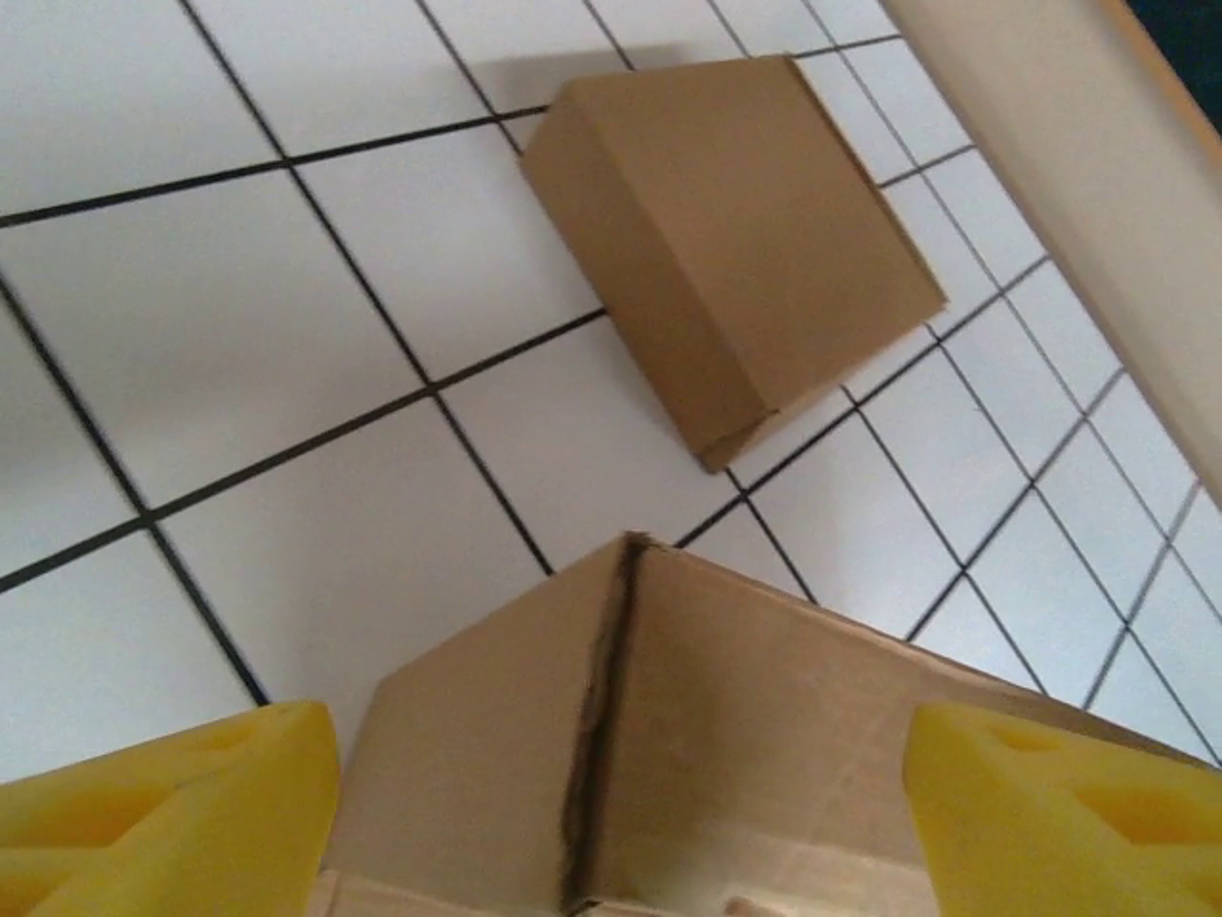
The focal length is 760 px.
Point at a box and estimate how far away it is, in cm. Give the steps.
Pixel: (739, 247)
Opposite edges: (628, 73), (826, 386)
Size in pixels = sqrt((826 - 628)**2 + (386 - 73)**2) = 370 px
True size ~ 15.2 cm
Depth = focal length * true size / size in pixels = 760 * 15.2 / 370 = 31.2 cm
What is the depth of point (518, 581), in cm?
26.5
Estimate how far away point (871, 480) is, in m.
0.37
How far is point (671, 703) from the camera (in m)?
0.10
